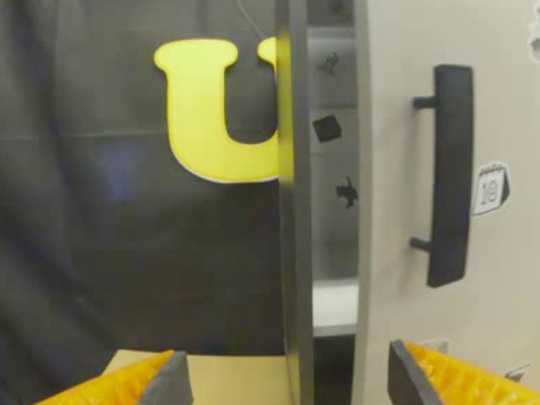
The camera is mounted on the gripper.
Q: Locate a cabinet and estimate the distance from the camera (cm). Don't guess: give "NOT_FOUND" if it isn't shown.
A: 296,183, 39.2 centimetres
